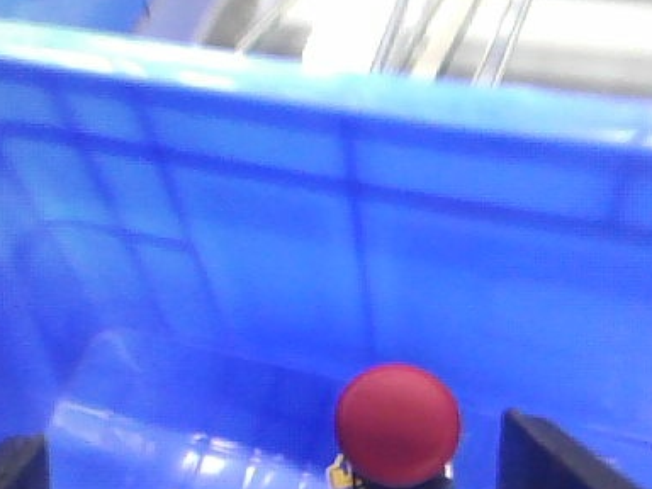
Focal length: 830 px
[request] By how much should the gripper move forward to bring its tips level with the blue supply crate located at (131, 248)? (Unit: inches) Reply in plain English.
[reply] In the pointing direction, the distance still to close between the jaws and the blue supply crate located at (131, 248) is 7.6 inches.
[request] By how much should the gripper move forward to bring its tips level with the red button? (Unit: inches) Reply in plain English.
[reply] In the pointing direction, the distance still to close between the jaws and the red button is 4.5 inches.
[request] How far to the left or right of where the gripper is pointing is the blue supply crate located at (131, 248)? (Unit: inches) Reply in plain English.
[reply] The off-center distance of the blue supply crate located at (131, 248) from the gripper centerline is 1.9 inches left.
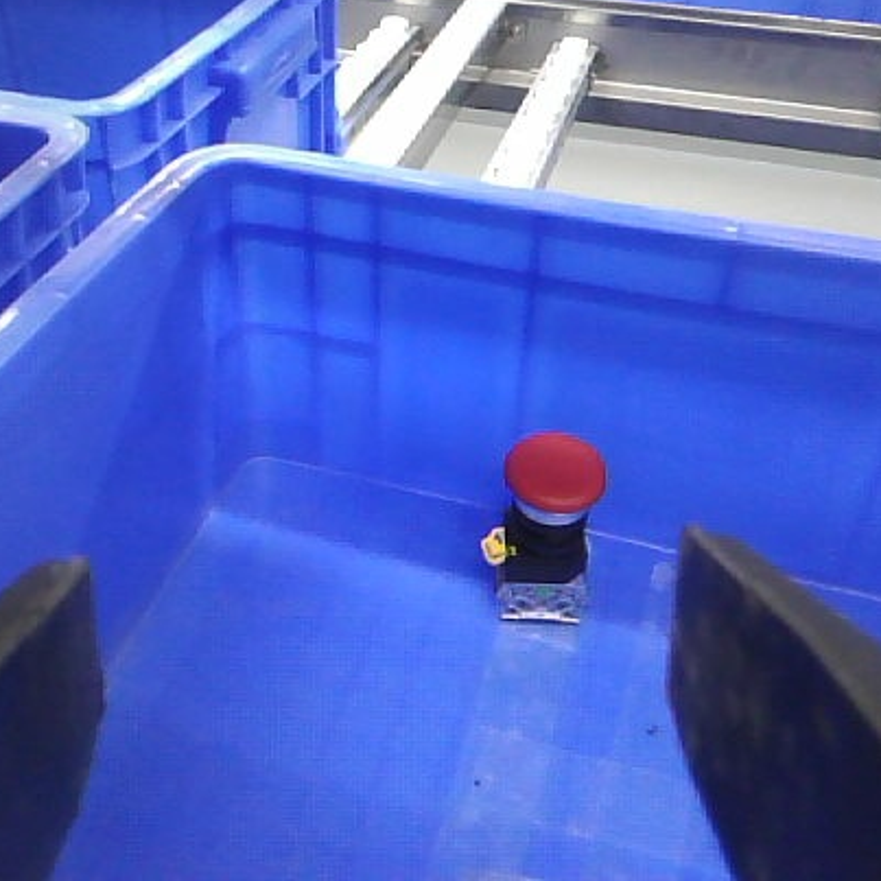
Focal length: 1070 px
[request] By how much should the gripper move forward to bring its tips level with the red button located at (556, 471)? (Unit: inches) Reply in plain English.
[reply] In the pointing direction, the distance still to close between the jaws and the red button located at (556, 471) is 9.8 inches.
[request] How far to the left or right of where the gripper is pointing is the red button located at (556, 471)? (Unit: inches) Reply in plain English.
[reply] The off-center distance of the red button located at (556, 471) from the gripper centerline is 2.7 inches right.
